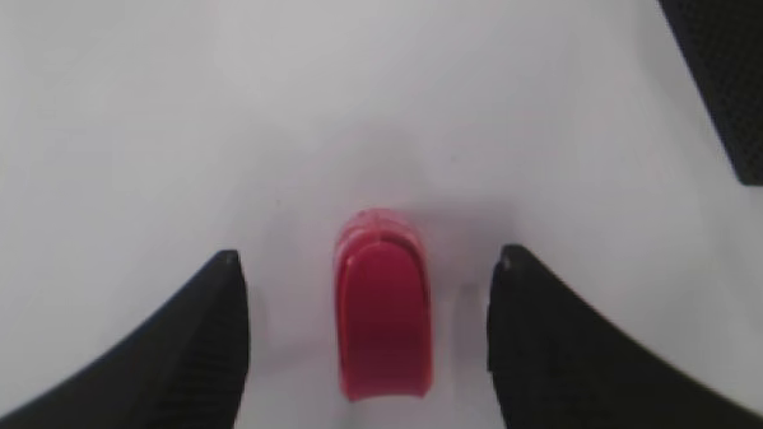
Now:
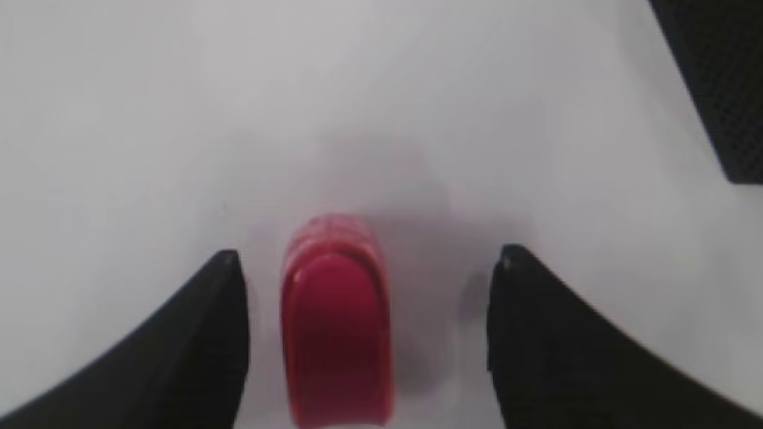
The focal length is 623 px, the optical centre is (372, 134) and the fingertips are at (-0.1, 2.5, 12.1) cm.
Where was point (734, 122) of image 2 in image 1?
[745, 131]
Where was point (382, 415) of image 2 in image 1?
[423, 387]
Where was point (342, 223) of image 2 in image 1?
[387, 216]
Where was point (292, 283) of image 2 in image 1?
[345, 266]
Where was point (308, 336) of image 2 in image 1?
[359, 313]
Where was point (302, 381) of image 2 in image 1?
[352, 354]
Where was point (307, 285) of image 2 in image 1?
[358, 269]
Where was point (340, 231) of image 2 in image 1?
[386, 222]
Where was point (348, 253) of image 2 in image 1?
[395, 241]
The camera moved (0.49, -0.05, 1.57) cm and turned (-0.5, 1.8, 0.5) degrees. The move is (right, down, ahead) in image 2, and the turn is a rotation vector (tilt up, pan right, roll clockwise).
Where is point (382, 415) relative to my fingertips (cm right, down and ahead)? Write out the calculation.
Match in image 1: (423, 387)
Lens distortion: small
Without the rotation = (423, 387) rotated by (0.5, -1.8, -0.5) degrees = (405, 380)
Parallax in y = 380 - 415 = -35 px
Pixels from centre = 380 - 134 = 246 px
Depth = (focal length * move down - pixels from centre * move ahead) / parallax = (623 * (-0.05) - 246 * 1.57) / (-35) = (-31.15 - 386.22) / (-35) = -417.37 / (-35) = 11.9 cm
Right of the camera = (x - centre x) * depth / focal length = (382 - 372) * 11.9 / 623 = 0.2 cm
Down from the camera = (y - centre y) * depth / focal length = (415 - 134) * 11.9 / 623 = 5.4 cm
Offset = (right, down, depth) - fingertips = (0.2, 5.4, 11.9) - (-0.1, 2.5, 12.1) = (0.3, 2.9, -0.2) cm
Between the fingers? no
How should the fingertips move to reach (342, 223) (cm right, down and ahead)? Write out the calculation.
Match in image 1: (387, 216)
Lens distortion: small
Without the rotation = (387, 216) rotated by (0.5, -1.8, -0.5) degrees = (368, 210)
Parallax in x = 368 - 342 = 26 px
Pixels from centre = 368 - 372 = -4 px
Depth = (focal length * move right - pixels from centre * move ahead) / parallax = (623 * 0.49 - (-4) * 1.57) / 26 = (305.27 - (-6.28)) / 26 = 311.55 / 26 = 12.0 cm
Right of the camera = (x - centre x) * depth / focal length = (342 - 372) * 12.0 / 623 = -0.6 cm
Down from the camera = (y - centre y) * depth / focal length = (223 - 134) * 12.0 / 623 = 1.7 cm
Offset = (right, down, depth) - fingertips = (-0.6, 1.7, 12.0) - (-0.1, 2.5, 12.1) = (-0.5, -0.8, -0.1) cm
Between the fingers? yes
